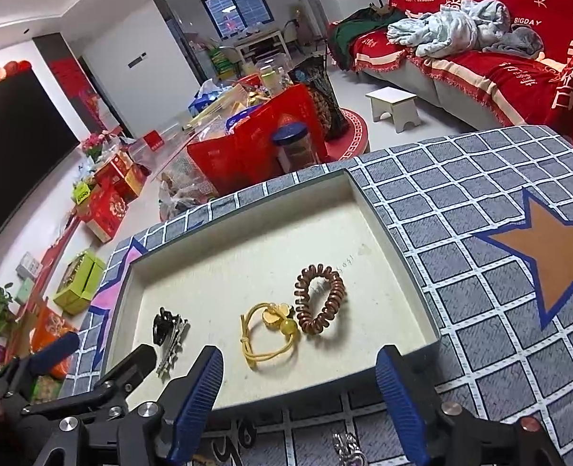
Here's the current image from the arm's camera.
Who's farther from the camera here, the surface at (300, 33) or the purple pendant seen at (352, 457)?
surface at (300, 33)
What is the true 3D distance from the surface at (517, 380) to the purple pendant seen at (352, 457), in centimetres? Number only.
12.1
So how far away from us is the surface at (55, 223) in this picture, in centimetres? Number only.
188.2
Not the pixel distance, the real one: how far is the silver hair clip seen at (171, 352) from the surface at (55, 223), in centimetres? Number only.
246.0
Estimate depth: the silver hair clip seen at (171, 352). (in centimetres) Number only.
24.4
Quick one: depth of the cream tray seen at (402, 268), in centimetres? Number only.
20.0
Report the point-to-point distance between the cream tray seen at (402, 268) and the surface at (205, 148). (in centimetres) Number only.
61.6
